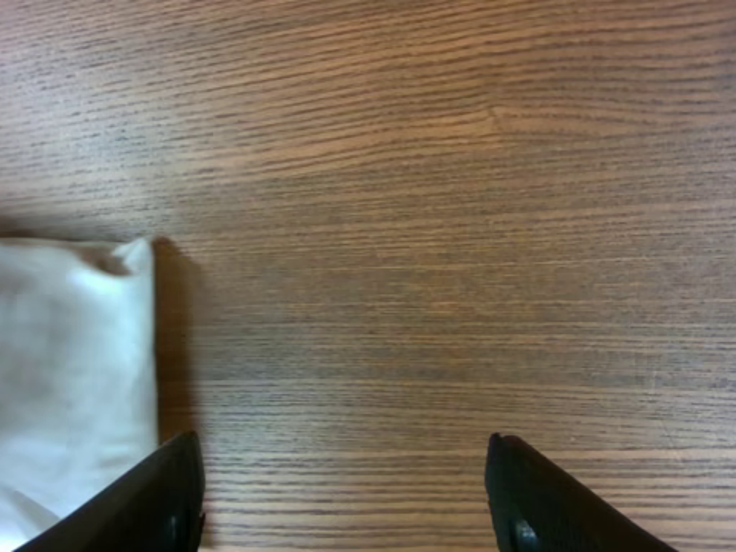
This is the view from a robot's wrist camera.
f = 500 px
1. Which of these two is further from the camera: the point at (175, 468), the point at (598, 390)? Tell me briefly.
Looks like the point at (598, 390).
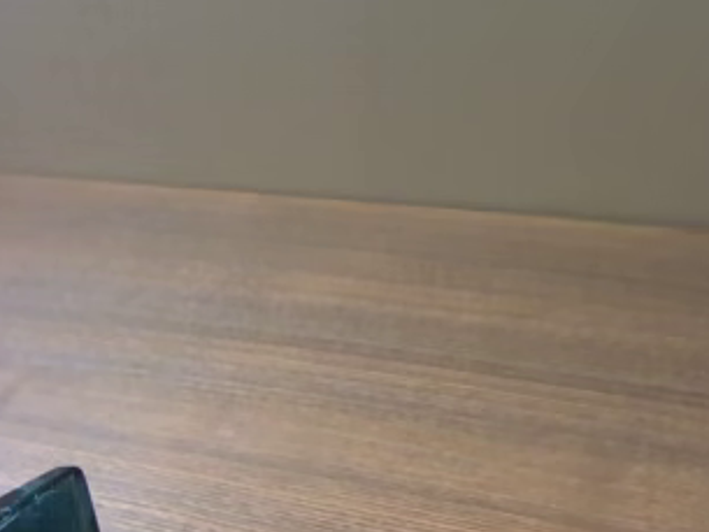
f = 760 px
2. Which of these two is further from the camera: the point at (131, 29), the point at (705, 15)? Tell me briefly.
Looks like the point at (131, 29).
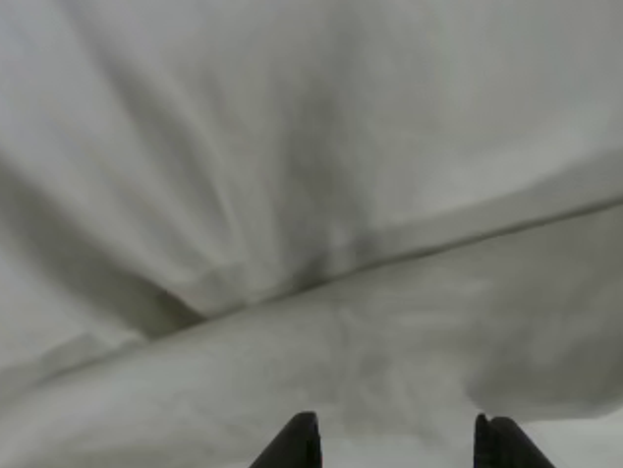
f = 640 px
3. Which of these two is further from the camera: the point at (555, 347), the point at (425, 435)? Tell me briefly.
Looks like the point at (425, 435).
